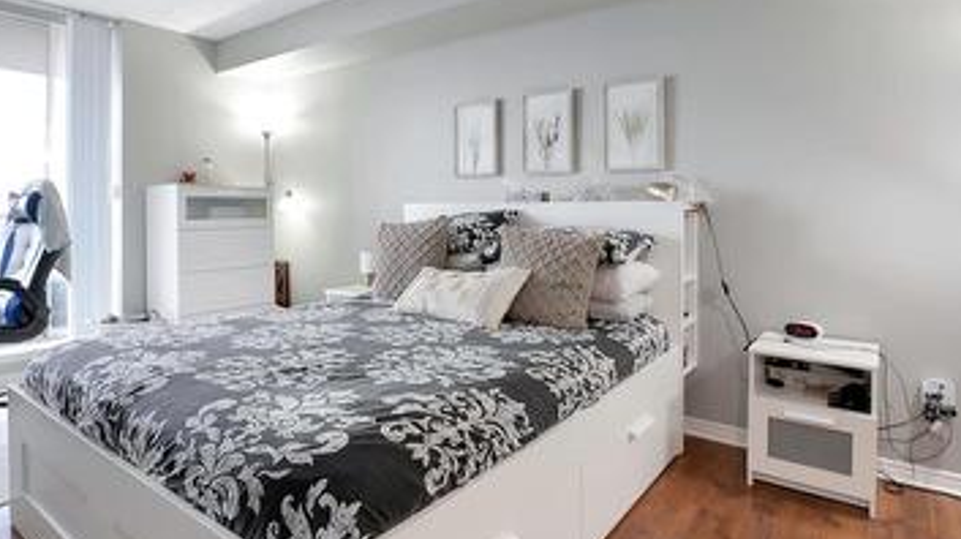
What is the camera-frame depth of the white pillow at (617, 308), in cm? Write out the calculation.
Opposite edges: (589, 312), (652, 305)
Actual size across the view ≈ 27.7 cm
Size in the image = √((652 − 589)² + (312 − 305)²) = 63 px
Focal length ≈ 570 px
Distance from the camera = focal length × actual size ÷ size in the image = 570 × 27.7 ÷ 63 = 250.6 cm
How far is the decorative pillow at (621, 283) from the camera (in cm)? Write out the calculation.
Opposite edges: (592, 287), (659, 276)
Actual size across the view ≈ 29.4 cm
Size in the image = √((659 − 592)² + (287 − 276)²) = 68 px
Distance from the camera = focal length × actual size ÷ size in the image = 570 × 29.4 ÷ 68 = 246.4 cm
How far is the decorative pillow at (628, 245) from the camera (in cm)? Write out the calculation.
Opposite edges: (601, 246), (654, 244)
Actual size across the view ≈ 23.6 cm
Size in the image = √((654 − 601)² + (246 − 244)²) = 53 px
Distance from the camera = focal length × actual size ÷ size in the image = 570 × 23.6 ÷ 53 = 253.8 cm
